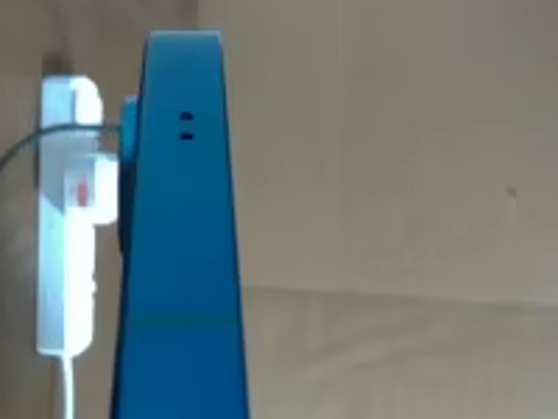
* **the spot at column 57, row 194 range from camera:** 0.64 metres
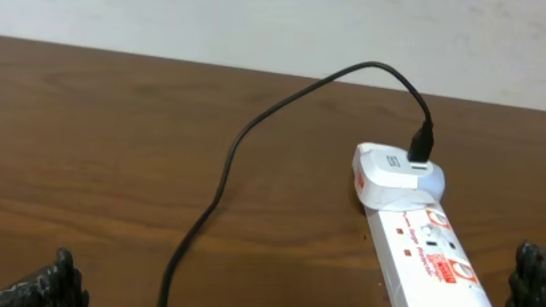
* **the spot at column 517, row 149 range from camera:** 0.52 metres
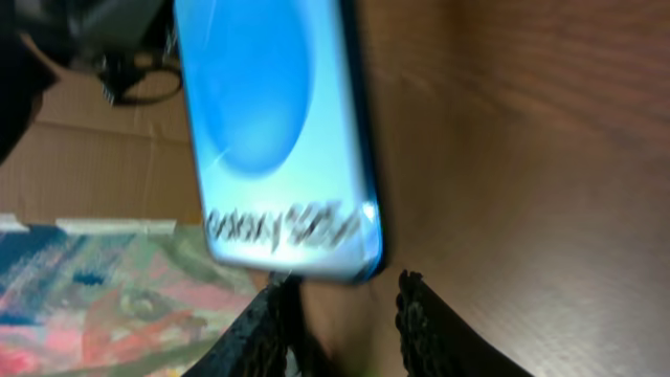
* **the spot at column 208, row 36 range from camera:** 0.10 metres
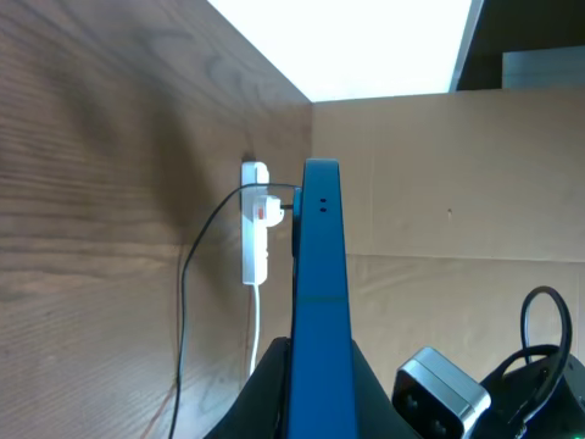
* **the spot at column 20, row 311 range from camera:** 0.30 metres
